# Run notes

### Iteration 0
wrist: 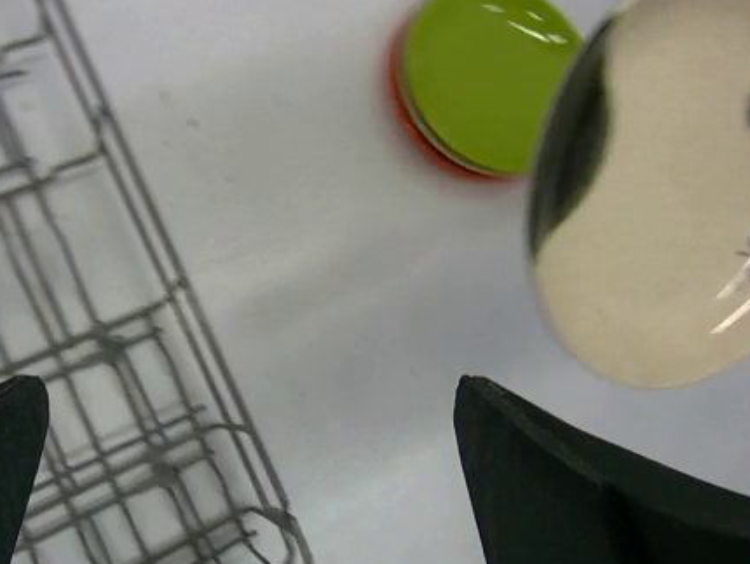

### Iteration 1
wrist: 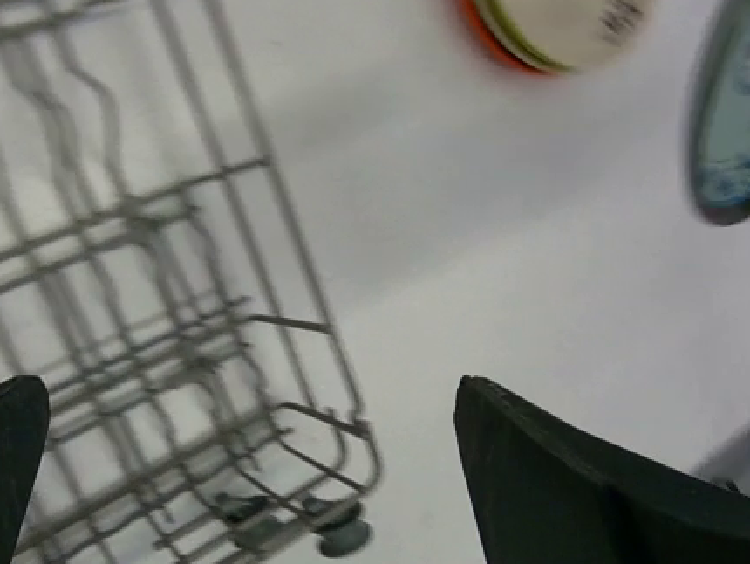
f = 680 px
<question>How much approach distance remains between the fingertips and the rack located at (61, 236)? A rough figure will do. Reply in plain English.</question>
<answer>Ignoring sideways offset, the rack located at (61, 236) is ahead of the fingertips along the gripper's pointing direction by 17 cm.</answer>
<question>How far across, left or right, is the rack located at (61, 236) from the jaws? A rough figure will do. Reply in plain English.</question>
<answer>To be in line with the rack located at (61, 236), the fingertips should slide 10 cm left.</answer>
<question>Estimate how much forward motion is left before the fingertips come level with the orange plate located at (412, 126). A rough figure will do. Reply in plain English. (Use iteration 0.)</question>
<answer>The fingertips would draw level with the orange plate located at (412, 126) after a forward move of 33 cm.</answer>
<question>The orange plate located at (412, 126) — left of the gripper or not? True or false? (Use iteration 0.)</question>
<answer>False.</answer>
